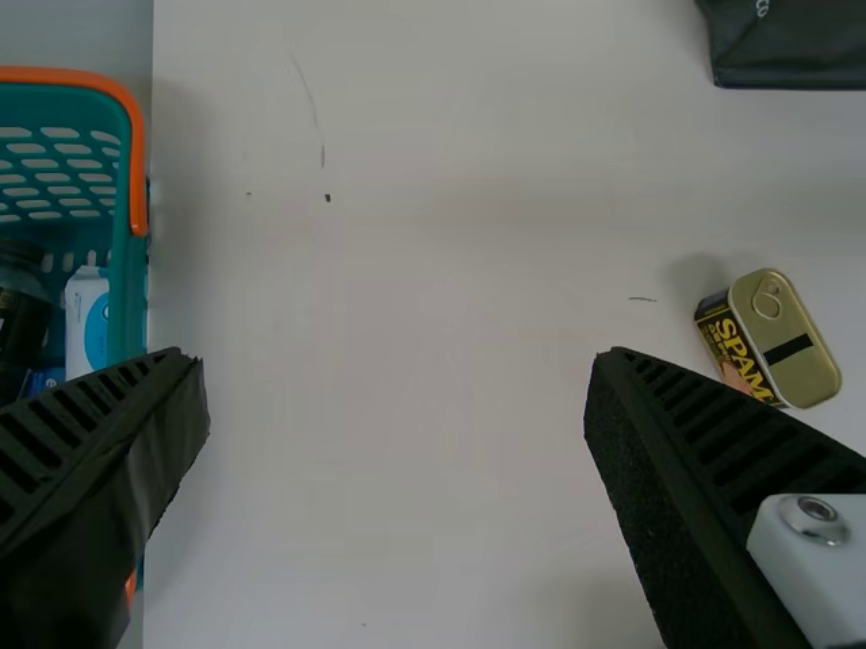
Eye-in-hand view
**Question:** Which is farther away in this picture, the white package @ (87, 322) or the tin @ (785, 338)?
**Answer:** white package

